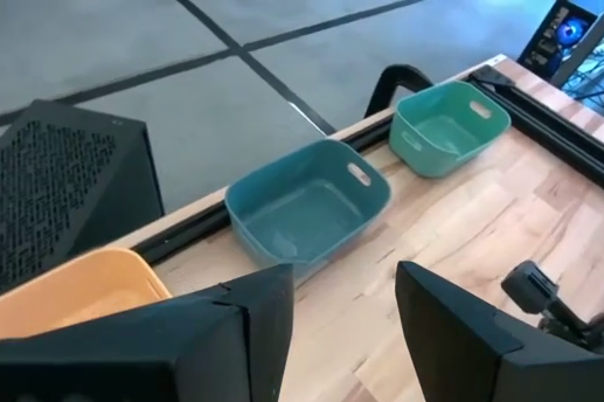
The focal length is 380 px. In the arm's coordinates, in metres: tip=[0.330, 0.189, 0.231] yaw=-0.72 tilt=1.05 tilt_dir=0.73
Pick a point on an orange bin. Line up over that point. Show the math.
Orange bin: pixel (48, 291)
Where the gripper would land: below the image
Error right in the image ≈ -0.170 m
Error up in the image ≈ 0.077 m
Image right, in the arm's axes = (cos(yaw), sin(yaw)) = (cos(-0.72), sin(-0.72)) = (0.752, -0.659)
Image up, in the arm's axes = (-sin(yaw), cos(yaw)) = (0.659, 0.752)
Move = error right × image right + error up × image up = -0.170 × (0.752, -0.659) + 0.077 × (0.659, 0.752) = (-0.077, 0.170) m
Target = tip + move = (0.330, 0.189) + (-0.077, 0.170) = (0.253, 0.359) m
Distance to move = √((-0.077)² + 0.170²) = 0.187 m
Lined up before the move (within 0.02 m)? 0.187 ≥ 0.02, so no
